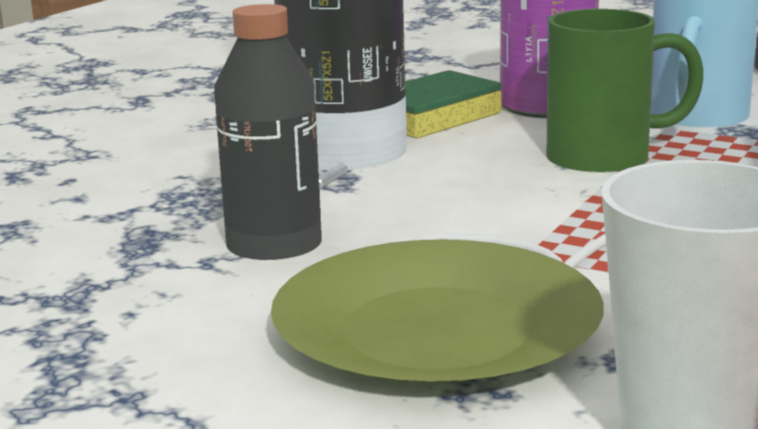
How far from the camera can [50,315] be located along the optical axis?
2.233 ft

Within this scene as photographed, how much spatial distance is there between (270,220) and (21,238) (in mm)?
164

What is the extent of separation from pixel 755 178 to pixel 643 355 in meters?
0.089

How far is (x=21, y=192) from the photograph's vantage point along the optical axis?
2.825ft

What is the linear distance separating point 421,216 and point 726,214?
0.932 feet

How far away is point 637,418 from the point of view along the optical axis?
20.53 inches

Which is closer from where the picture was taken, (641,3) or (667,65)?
(667,65)

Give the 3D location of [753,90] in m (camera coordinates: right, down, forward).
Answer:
(0.298, -0.099, 1.036)

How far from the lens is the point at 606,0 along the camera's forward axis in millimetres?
1369

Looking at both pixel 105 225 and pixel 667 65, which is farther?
pixel 667 65

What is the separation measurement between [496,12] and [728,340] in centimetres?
88.3

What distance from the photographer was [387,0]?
0.858 meters

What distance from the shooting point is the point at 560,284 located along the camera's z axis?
2.184ft

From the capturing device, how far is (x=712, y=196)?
0.541 meters

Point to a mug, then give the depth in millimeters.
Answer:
(720, 55), 930 millimeters

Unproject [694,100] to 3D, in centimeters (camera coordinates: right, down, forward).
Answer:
(21.4, -7.7, 88.3)

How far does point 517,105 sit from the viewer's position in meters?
0.985

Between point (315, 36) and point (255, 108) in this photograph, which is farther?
point (315, 36)

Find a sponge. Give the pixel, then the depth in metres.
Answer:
(449,102), 0.954 metres
